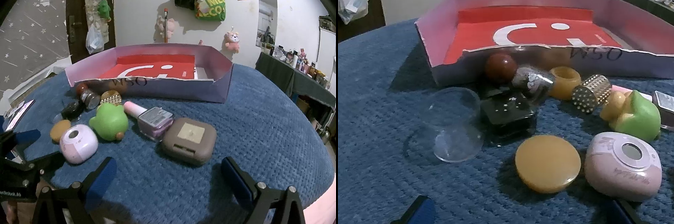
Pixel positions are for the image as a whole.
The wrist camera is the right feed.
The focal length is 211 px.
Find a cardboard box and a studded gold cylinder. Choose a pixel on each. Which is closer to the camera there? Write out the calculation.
Cardboard box: pixel (554, 61), depth ≈ 18.8 cm
Studded gold cylinder: pixel (591, 94), depth ≈ 15.7 cm
Compare the depths: 15.7 < 18.8
Closer to the camera: studded gold cylinder
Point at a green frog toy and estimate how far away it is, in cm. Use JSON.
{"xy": [637, 116], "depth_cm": 13.7}
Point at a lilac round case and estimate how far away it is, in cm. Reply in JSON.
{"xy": [623, 166], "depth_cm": 10.5}
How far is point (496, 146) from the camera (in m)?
0.145
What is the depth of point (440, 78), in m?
0.187
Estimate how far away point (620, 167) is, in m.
0.105
